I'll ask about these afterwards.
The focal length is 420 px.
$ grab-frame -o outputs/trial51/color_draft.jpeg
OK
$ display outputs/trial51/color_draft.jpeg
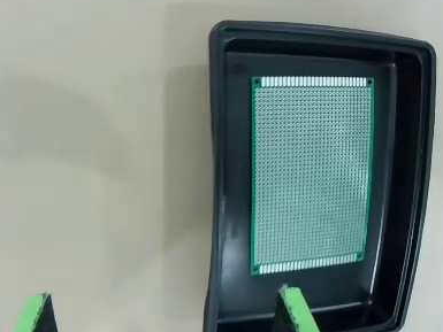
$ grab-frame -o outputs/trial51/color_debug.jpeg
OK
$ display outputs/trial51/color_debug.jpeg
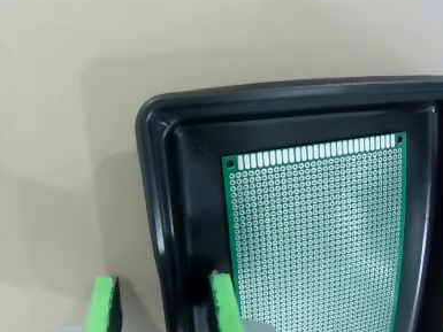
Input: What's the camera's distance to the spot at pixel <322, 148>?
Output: about 16.2 centimeters
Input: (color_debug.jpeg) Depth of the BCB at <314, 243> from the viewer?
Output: about 17.1 centimeters
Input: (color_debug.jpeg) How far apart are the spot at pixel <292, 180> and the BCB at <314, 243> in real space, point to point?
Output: about 3.0 centimeters
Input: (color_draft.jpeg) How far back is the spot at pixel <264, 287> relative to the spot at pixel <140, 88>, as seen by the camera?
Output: about 3.7 centimeters
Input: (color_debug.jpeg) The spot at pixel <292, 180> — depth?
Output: about 16.3 centimeters
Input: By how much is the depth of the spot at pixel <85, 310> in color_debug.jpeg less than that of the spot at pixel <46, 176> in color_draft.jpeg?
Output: 5.7 centimeters
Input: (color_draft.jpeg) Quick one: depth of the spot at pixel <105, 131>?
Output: about 22.1 centimeters
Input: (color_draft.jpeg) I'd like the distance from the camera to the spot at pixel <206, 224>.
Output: about 24.2 centimeters
